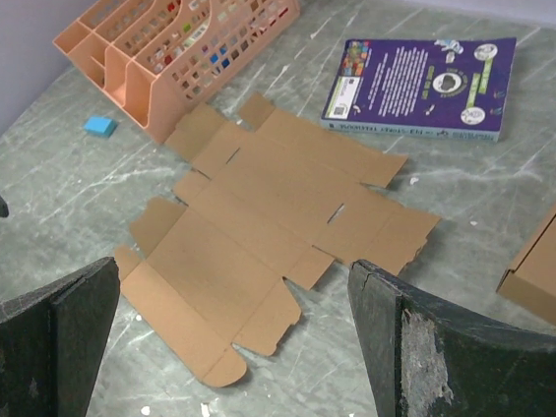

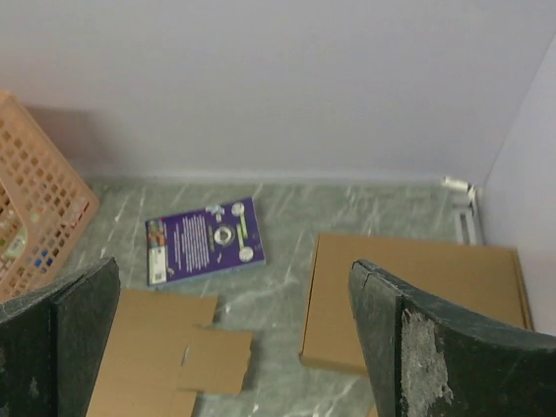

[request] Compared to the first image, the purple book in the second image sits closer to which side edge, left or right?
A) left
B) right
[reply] A
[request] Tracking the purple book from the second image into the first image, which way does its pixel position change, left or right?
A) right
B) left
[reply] A
